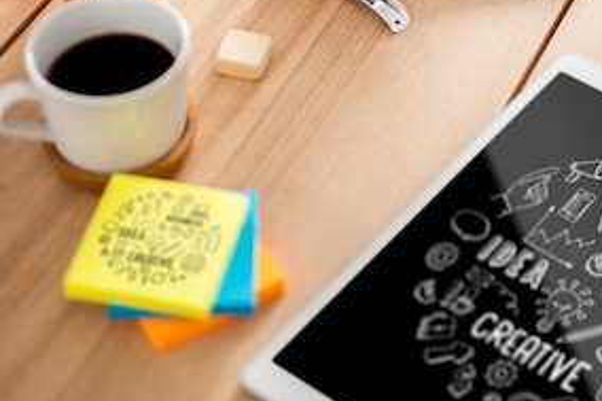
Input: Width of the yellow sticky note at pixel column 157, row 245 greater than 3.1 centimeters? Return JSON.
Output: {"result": true}
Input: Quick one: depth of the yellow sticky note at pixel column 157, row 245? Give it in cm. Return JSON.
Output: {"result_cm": 119.9}
